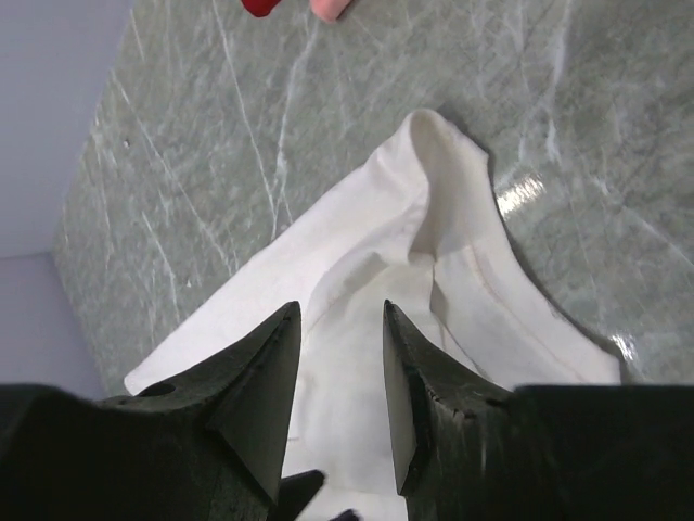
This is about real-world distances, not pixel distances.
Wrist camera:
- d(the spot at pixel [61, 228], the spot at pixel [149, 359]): 0.361 m
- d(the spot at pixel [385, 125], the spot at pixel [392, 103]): 0.014 m
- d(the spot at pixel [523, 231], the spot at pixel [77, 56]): 0.541 m
